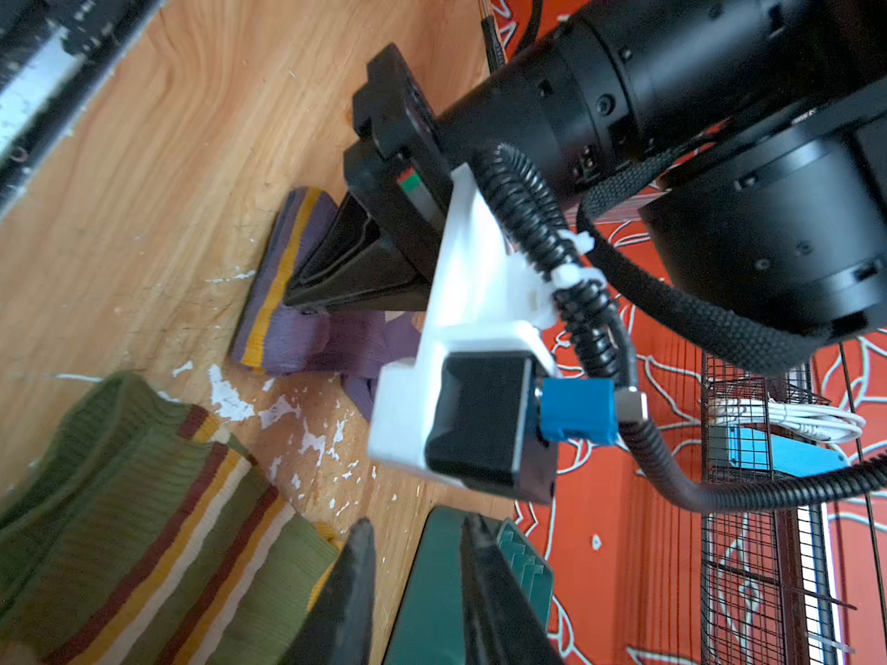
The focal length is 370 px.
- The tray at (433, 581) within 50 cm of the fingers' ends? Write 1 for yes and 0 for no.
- 1
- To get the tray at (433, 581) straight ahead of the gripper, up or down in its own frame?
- down
